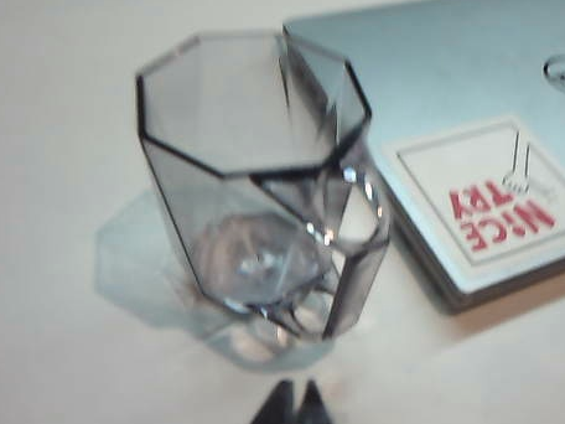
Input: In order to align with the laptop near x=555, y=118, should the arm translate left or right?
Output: Right.
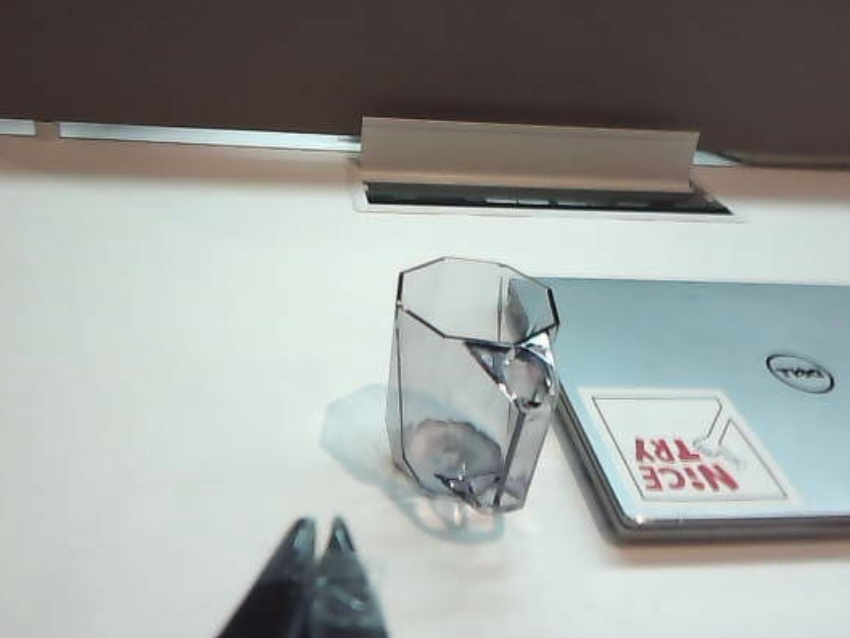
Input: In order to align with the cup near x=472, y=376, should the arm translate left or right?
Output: Right.
